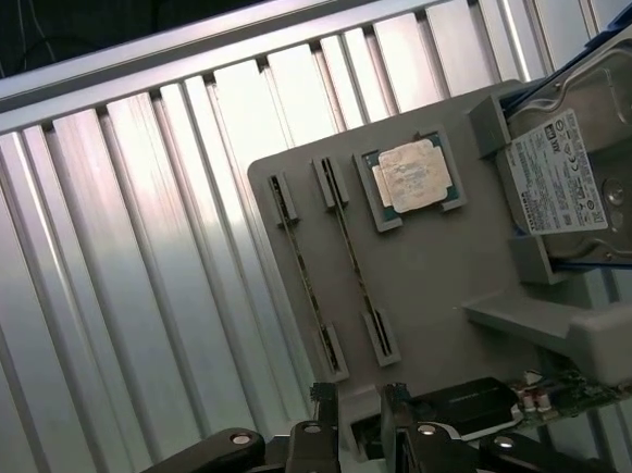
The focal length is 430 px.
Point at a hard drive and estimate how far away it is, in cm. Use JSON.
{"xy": [583, 163], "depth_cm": 21.1}
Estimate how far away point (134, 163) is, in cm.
30.5
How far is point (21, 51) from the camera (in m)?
1.13
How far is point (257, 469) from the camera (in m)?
0.10
